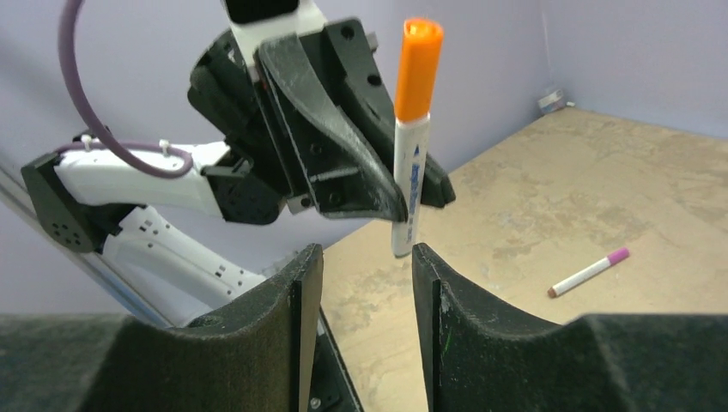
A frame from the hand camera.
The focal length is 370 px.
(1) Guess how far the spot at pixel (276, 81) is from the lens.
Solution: 18.7 cm.
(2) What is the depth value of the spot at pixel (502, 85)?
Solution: 85.3 cm.
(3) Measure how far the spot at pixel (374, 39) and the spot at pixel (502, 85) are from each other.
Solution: 72.6 cm.
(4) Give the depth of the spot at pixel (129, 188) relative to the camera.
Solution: 36.4 cm.
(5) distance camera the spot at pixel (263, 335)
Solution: 6.8 cm.
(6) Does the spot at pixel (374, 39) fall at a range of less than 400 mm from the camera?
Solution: Yep.
